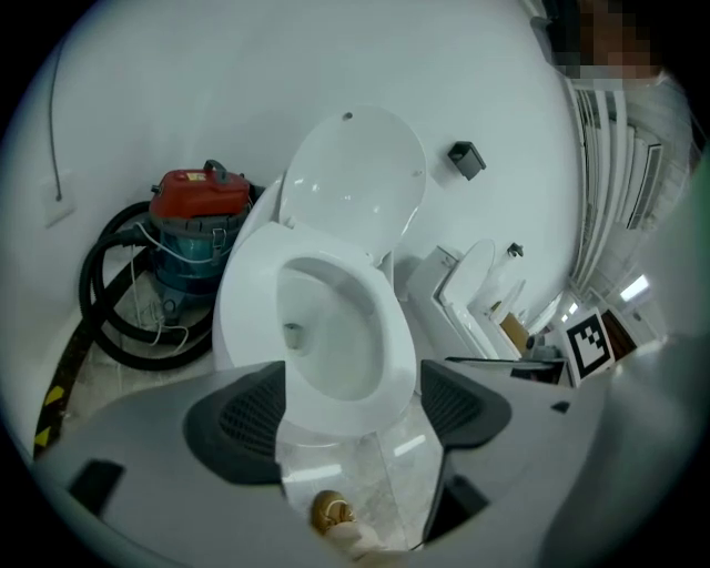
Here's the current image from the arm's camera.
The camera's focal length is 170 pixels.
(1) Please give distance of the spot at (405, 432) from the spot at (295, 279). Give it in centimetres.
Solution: Straight line: 78.0 cm.
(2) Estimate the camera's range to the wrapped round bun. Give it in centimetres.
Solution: I don't see any wrapped round bun in this image.
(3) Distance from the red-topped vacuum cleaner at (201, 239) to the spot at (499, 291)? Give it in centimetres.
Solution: That's roughly 243.3 cm.
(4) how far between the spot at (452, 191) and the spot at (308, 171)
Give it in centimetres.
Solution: ~82.5 cm
